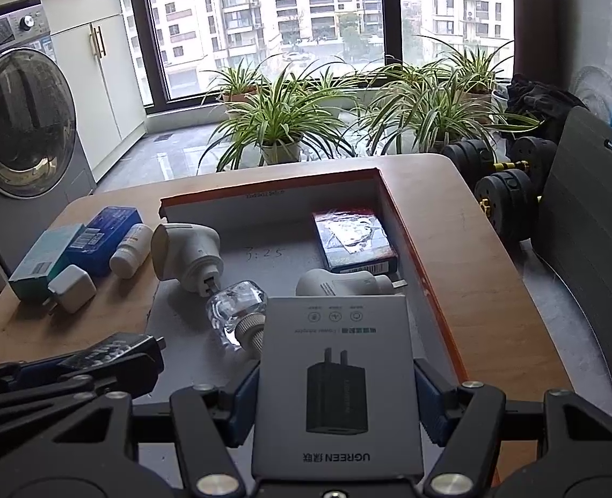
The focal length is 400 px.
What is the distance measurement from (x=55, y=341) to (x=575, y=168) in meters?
0.929

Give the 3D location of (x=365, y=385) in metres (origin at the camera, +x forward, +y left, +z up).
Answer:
(0.119, -0.018, -0.042)

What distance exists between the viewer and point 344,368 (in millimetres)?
125

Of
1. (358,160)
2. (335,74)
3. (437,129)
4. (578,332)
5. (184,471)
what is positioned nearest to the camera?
(184,471)

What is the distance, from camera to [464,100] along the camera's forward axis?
1.205 meters

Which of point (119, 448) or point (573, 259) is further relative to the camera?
point (573, 259)

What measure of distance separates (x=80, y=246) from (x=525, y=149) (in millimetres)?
1141

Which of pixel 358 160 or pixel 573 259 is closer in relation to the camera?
pixel 358 160

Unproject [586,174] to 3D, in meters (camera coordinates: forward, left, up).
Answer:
(0.662, -0.566, 0.163)

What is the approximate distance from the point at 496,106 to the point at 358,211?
1.258 meters

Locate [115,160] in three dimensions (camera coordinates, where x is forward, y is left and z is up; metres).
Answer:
(1.636, 0.860, 0.406)

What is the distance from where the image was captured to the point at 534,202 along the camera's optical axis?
830 millimetres

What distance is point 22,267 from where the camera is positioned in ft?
1.238

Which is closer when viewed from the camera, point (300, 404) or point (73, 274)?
point (300, 404)

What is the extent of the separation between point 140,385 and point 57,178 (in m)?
1.264

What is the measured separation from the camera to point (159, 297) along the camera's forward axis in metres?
0.347

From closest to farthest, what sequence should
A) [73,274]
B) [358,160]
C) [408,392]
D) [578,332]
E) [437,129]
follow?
[408,392]
[73,274]
[358,160]
[578,332]
[437,129]

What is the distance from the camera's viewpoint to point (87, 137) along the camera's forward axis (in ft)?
4.605

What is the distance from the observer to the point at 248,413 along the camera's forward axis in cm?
10.6

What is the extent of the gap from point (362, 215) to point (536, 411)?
11.94 inches

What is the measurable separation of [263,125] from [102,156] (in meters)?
0.800

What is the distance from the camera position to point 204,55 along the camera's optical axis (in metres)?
1.788

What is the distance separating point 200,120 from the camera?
1895 millimetres
